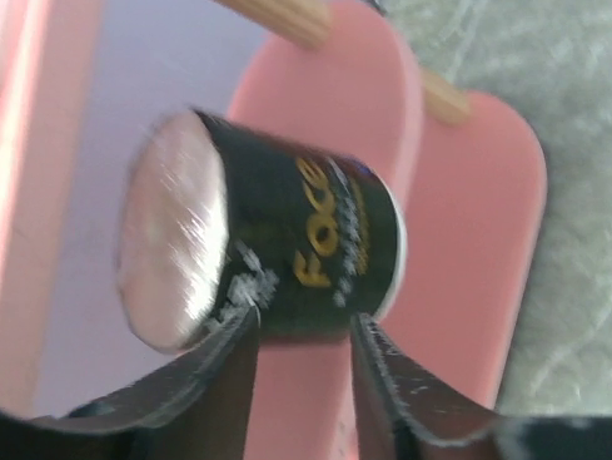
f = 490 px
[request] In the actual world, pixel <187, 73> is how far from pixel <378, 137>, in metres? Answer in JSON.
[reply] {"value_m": 0.245}
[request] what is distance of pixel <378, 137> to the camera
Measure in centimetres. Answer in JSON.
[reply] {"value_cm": 26.6}
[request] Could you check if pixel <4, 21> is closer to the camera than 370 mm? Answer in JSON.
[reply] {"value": true}
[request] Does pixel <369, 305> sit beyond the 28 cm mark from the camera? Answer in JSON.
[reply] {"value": false}
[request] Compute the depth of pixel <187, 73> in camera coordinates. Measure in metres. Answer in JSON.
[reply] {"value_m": 0.444}
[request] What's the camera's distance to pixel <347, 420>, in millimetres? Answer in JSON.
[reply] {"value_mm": 262}
